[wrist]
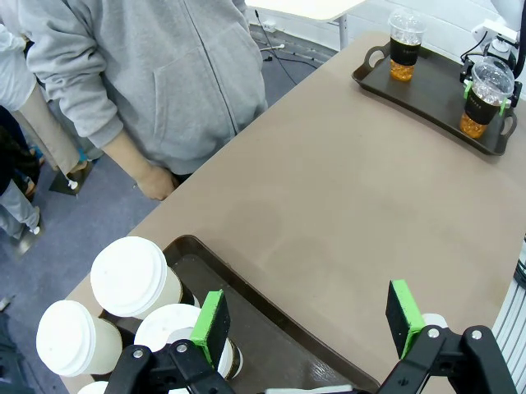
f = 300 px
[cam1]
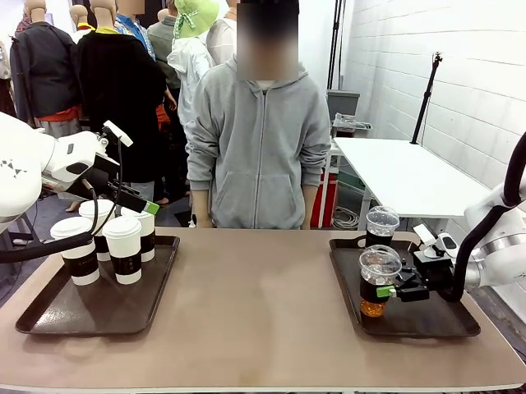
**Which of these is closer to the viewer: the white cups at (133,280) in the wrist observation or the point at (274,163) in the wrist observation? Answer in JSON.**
{"result": "white cups at (133,280) in the wrist observation"}

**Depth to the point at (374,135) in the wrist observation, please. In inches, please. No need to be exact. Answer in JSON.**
{"result_in": 22}

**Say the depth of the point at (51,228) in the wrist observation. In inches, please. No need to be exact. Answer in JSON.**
{"result_in": 66}

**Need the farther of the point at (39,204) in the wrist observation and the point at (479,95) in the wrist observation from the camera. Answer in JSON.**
{"result": "point at (39,204) in the wrist observation"}

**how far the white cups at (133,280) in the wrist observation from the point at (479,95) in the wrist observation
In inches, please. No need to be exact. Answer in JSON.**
{"result_in": 24}

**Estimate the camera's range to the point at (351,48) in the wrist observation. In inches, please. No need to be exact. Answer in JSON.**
{"result_in": 29}

